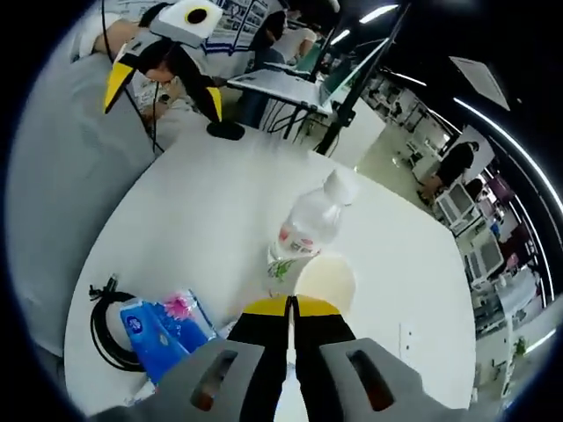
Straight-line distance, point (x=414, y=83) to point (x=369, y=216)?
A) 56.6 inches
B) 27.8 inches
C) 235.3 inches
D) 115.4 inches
C) 235.3 inches
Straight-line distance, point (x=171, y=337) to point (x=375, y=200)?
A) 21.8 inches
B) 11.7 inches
A) 21.8 inches
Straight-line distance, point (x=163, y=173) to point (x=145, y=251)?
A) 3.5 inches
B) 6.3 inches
B) 6.3 inches
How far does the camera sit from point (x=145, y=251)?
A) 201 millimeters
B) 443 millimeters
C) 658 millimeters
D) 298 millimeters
A) 201 millimeters
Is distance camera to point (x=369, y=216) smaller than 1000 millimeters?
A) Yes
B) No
A) Yes
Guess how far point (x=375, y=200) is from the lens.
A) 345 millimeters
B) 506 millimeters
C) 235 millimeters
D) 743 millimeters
B) 506 millimeters
